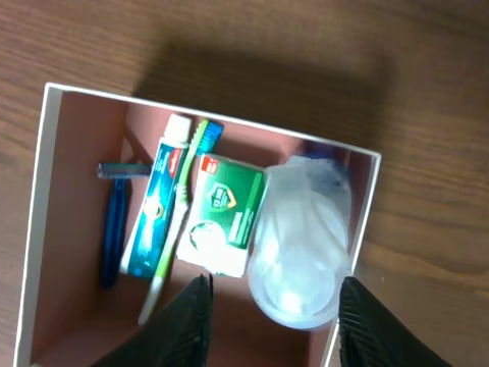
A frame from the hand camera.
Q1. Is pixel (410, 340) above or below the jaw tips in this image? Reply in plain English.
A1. Pixel (410, 340) appears below the jaw tips in the image.

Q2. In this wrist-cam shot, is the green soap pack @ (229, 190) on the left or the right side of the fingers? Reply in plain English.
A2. Relative to the end effector, the green soap pack @ (229, 190) falls on the left.

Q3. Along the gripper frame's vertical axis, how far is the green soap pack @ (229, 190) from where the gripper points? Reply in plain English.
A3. The gripper's vertical error to the green soap pack @ (229, 190), expressed in its own frame, is 3.7 centimetres down.

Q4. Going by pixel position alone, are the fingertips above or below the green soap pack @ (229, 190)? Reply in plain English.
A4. The fingertips appear below the green soap pack @ (229, 190) in the 2D image.

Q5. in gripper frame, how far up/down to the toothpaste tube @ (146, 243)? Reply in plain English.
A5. The gripper's vertical error to the toothpaste tube @ (146, 243), expressed in its own frame, is 8.8 centimetres down.

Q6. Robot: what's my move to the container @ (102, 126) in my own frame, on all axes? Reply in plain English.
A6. Measured from the fingertips in the gripper frame, the container @ (102, 126) lies 12.9 centimetres left, 0.7 centimetres up and 16.5 centimetres forward.

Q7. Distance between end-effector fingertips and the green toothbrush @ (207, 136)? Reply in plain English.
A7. From the fingertips, the distance to the green toothbrush @ (207, 136) comes to 18.9 centimetres.

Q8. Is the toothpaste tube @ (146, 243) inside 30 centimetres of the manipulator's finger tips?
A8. yes

